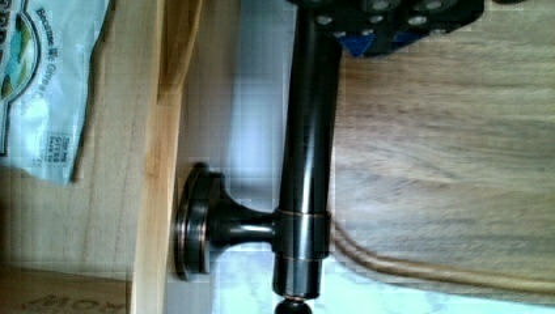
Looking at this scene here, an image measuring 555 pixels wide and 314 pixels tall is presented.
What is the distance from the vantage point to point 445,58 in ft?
0.796

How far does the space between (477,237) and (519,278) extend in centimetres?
3.5

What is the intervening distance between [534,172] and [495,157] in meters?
0.024

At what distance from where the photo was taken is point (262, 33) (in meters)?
0.253

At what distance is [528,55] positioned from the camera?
240 mm

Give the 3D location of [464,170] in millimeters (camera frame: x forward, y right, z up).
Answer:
(242, 108, -11)

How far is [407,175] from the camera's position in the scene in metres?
0.242

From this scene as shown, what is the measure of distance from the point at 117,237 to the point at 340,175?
142 mm

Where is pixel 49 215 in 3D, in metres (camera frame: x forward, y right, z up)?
(0.252, -0.146, -0.039)

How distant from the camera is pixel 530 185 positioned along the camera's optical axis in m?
0.240

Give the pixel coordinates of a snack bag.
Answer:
(39,84)

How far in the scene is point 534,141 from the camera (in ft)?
0.787

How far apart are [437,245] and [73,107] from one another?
23.4 centimetres

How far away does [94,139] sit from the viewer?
0.820ft

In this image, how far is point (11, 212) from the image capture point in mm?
252

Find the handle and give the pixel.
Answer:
(305,162)
